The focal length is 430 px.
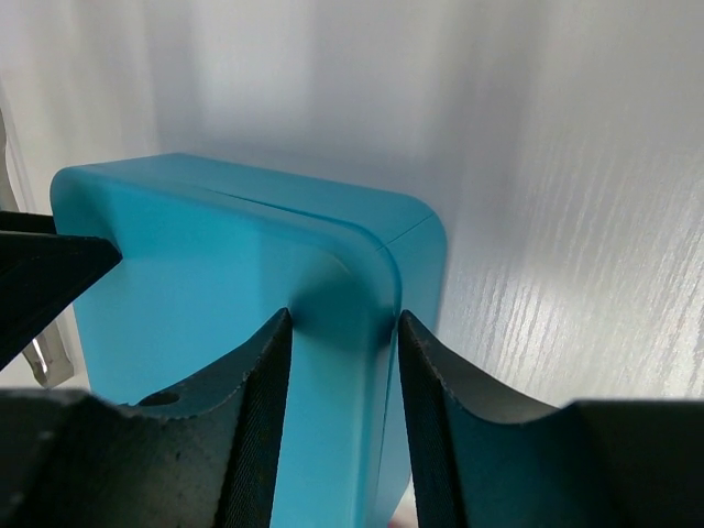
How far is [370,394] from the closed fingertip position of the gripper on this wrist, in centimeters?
2.9

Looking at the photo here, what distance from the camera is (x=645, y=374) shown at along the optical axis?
165mm

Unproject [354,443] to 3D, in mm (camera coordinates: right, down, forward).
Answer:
(0, 66, 158)

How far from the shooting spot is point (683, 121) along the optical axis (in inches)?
5.30

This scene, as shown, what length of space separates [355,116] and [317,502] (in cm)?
16.5

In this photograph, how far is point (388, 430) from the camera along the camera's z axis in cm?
17.3

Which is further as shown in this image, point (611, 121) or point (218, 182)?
point (218, 182)

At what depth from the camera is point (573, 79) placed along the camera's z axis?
0.144 meters

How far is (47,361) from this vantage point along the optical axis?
0.384 meters

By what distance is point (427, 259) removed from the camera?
16.8 cm

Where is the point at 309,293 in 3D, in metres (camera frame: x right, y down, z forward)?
(-0.015, 0.010, 0.145)

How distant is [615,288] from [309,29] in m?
0.161

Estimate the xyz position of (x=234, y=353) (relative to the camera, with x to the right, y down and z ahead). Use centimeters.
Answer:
(-2.8, 2.1, 10.1)

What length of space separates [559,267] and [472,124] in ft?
0.213

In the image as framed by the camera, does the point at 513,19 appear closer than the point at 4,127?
Yes

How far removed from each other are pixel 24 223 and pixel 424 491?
22.6 cm

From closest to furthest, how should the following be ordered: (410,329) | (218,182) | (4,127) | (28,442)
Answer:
(28,442), (410,329), (218,182), (4,127)

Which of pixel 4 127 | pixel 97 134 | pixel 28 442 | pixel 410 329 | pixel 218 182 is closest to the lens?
pixel 28 442

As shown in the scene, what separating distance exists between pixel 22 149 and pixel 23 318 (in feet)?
0.720

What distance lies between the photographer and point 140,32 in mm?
227

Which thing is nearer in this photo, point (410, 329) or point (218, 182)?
point (410, 329)

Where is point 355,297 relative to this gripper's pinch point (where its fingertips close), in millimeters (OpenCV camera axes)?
(3, -7, -13)

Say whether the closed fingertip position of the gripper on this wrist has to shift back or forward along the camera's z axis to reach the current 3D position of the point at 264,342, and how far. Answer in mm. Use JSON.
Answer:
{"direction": "back", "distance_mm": 42}

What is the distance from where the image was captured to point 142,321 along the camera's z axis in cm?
20.3

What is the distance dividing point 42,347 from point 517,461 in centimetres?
44.6

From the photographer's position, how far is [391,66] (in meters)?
0.171

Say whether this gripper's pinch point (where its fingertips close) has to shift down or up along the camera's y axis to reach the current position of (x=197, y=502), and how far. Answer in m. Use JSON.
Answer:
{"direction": "down", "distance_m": 0.017}
